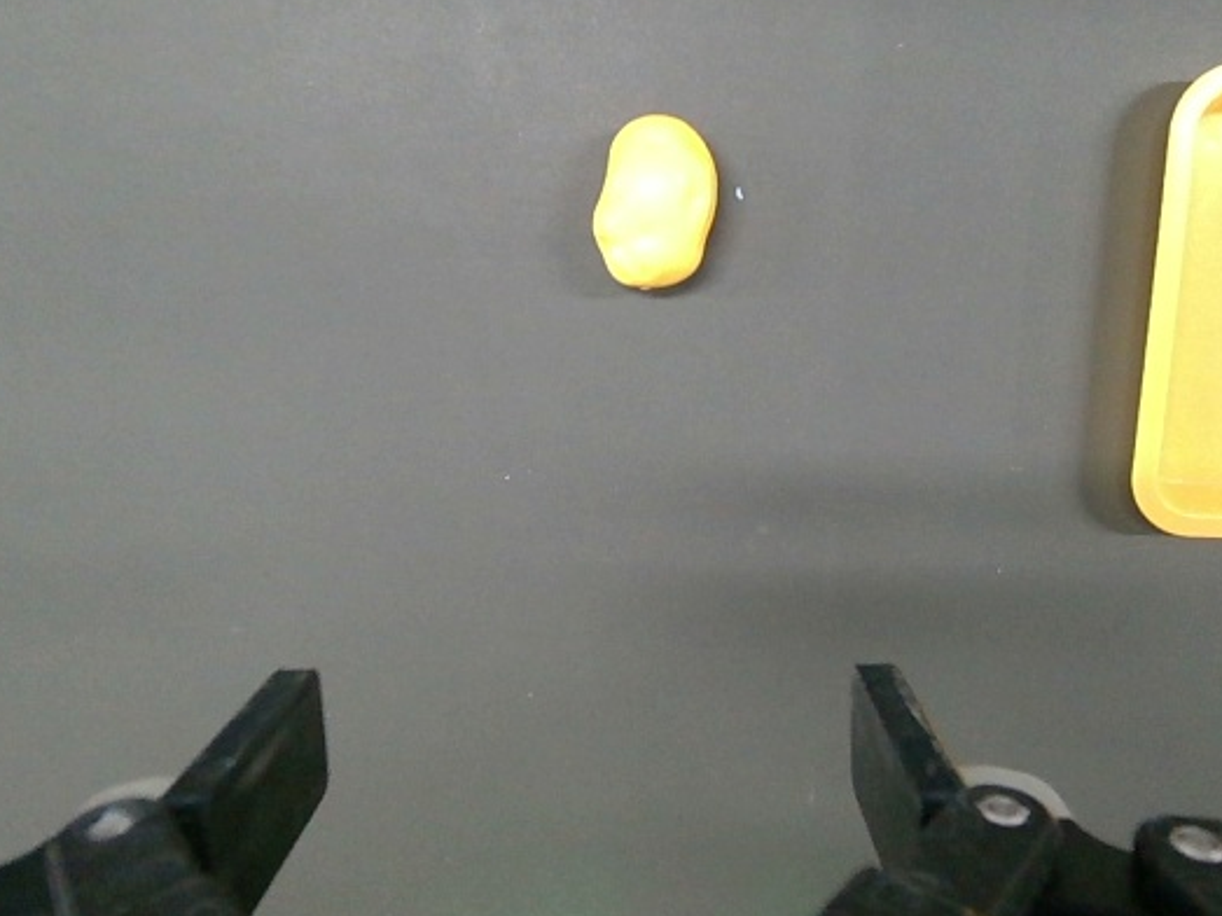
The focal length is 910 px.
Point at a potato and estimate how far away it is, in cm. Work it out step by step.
Location: (655, 204)
Endpoints: (636, 287), (679, 117)
Span in the image = √((679 − 636)² + (287 − 117)²) = 175 px
Real span ≈ 9.4 cm
Depth = focal length × real span / span in the image = 910 × 9.4 / 175 = 48.9 cm
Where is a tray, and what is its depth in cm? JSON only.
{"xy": [1169, 279], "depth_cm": 49.6}
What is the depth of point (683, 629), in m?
0.58
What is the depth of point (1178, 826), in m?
0.10
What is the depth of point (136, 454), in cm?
57.1
